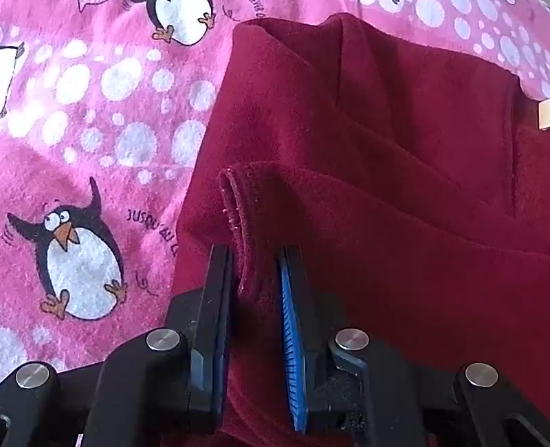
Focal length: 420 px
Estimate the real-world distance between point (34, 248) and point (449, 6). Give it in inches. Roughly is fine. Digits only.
10
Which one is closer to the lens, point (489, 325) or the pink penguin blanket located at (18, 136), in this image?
point (489, 325)
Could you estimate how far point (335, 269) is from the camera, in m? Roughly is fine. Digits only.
0.13
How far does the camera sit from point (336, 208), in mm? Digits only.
126
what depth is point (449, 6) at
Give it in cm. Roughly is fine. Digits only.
22
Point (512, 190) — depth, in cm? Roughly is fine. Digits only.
19
